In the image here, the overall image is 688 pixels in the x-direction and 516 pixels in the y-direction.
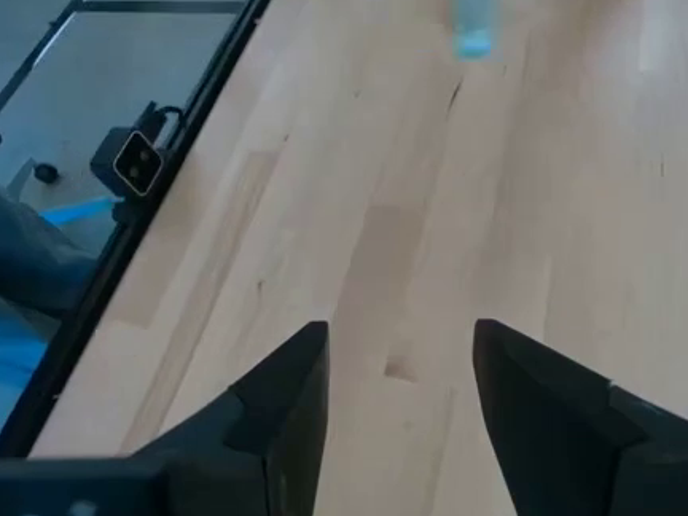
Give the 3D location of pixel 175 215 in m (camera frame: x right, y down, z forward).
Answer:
(-0.145, -0.036, 0.451)

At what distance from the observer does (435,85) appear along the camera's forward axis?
45.9 centimetres

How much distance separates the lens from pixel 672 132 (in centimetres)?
38.1

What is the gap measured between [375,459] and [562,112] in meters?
0.306

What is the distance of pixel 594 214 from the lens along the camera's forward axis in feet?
1.193

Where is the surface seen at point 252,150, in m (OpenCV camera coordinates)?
(-0.082, -0.097, 0.469)

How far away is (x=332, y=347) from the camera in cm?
36.0

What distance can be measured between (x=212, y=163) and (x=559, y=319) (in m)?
0.321

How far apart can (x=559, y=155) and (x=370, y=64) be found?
0.658ft

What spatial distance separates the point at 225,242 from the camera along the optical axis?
0.425m

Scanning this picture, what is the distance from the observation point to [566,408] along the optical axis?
7.2 centimetres

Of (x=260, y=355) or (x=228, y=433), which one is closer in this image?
(x=228, y=433)

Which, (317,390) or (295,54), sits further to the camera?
(295,54)

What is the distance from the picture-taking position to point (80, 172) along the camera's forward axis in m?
1.791

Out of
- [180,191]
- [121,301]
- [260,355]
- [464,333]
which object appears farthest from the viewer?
[180,191]

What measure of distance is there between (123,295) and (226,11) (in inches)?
76.41

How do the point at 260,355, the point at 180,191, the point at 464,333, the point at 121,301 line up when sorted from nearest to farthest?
1. the point at 464,333
2. the point at 260,355
3. the point at 121,301
4. the point at 180,191

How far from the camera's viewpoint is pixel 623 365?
31.1 cm

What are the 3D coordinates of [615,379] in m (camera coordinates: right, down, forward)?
(0.166, 0.074, 0.308)

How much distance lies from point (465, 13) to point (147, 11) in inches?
89.71

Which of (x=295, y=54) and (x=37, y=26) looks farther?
(x=37, y=26)

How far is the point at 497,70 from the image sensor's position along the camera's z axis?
451 millimetres

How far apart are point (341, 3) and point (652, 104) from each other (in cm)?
32.2
